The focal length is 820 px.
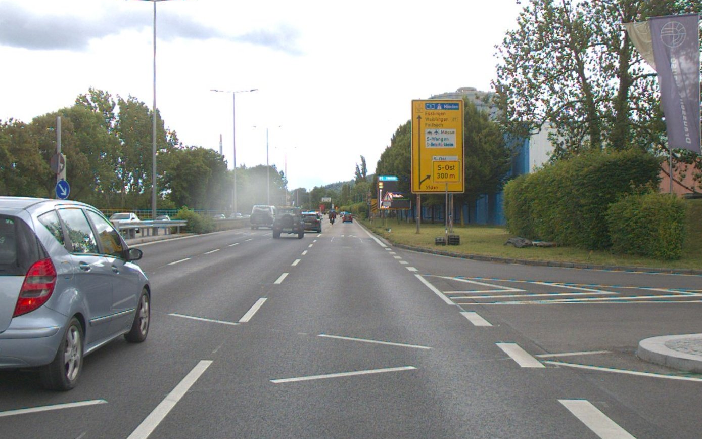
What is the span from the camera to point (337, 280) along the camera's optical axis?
1846 cm

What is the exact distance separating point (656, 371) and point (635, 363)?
427 millimetres

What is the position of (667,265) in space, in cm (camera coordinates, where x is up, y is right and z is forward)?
(-120, 870, 2232)

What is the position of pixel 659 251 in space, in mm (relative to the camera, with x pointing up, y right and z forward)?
(-891, 9094, 23916)

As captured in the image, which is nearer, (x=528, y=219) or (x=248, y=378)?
(x=248, y=378)

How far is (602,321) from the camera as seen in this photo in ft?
39.1

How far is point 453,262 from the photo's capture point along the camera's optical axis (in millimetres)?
25531

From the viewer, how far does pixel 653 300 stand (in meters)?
14.7

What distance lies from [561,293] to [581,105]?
2616cm

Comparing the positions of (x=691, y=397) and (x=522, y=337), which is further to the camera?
(x=522, y=337)

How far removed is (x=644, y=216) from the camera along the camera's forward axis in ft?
80.2

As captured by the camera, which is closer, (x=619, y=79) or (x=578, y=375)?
(x=578, y=375)

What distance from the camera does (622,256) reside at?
25.4 m

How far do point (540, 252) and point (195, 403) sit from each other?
21684 millimetres

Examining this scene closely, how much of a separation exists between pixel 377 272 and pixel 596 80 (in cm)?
2859

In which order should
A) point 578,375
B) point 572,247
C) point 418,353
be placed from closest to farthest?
point 578,375 < point 418,353 < point 572,247

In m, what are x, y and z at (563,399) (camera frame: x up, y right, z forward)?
(-1.50, 1.85, 7.12)

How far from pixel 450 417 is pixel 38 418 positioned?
3.15 metres

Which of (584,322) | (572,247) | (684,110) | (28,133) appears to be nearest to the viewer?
(584,322)

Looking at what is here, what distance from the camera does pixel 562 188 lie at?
3118 cm

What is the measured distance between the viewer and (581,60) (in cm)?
4183

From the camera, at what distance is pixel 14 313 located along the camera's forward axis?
5.89 m

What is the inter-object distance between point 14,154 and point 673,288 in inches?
2918
